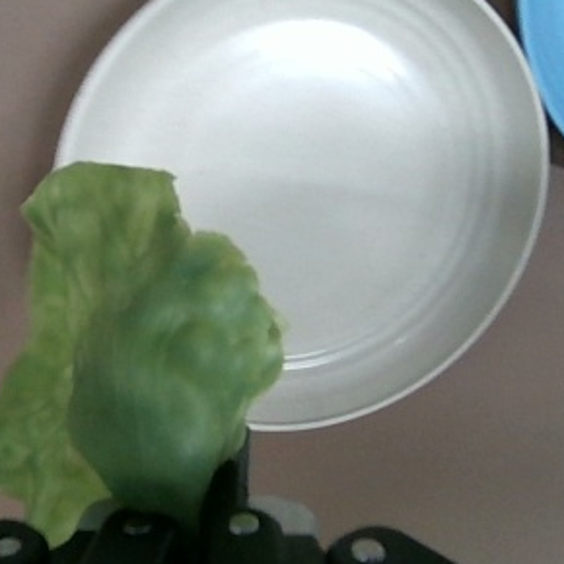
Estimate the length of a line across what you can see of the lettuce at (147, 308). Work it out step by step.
True span ≈ 5.6 cm
Endpoints: (109, 495), (173, 187)
Span in pixels = √((173 − 109)² + (495 − 187)²) = 315 px
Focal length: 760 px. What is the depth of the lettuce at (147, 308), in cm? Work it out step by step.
Depth = focal length × true span / span in pixels = 760 × 5.6 / 315 = 13.5 cm
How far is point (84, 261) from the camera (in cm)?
14.2
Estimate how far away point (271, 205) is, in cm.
30.4
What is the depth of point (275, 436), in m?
0.342
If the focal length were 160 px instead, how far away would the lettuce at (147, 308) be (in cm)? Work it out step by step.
Depth = focal length × true span / span in pixels = 160 × 5.6 / 315 = 2.8 cm
